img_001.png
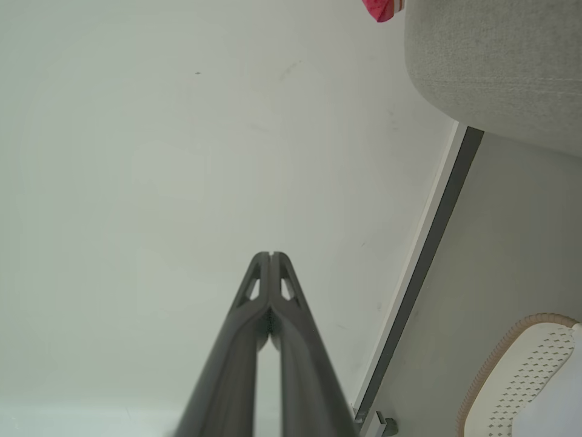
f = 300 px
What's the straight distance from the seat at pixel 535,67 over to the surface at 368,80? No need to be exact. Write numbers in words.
Forty-three centimetres
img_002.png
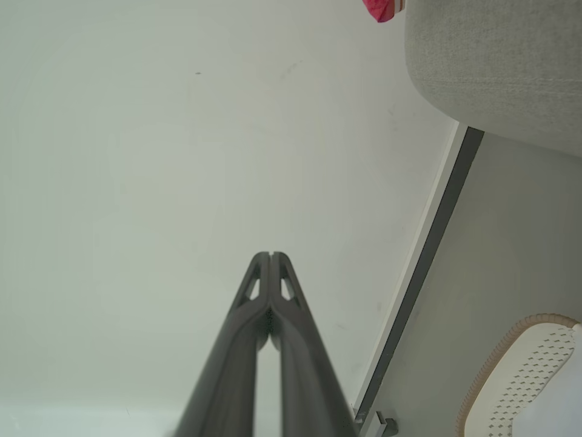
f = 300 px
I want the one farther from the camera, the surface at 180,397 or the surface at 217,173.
The surface at 180,397
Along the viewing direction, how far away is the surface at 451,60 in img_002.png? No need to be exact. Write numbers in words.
Twenty-seven centimetres
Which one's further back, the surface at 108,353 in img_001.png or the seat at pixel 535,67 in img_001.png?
The surface at 108,353 in img_001.png
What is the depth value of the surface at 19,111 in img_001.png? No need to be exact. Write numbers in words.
Fifty-two centimetres
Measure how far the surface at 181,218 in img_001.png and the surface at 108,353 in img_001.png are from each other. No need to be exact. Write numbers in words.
Fifty centimetres
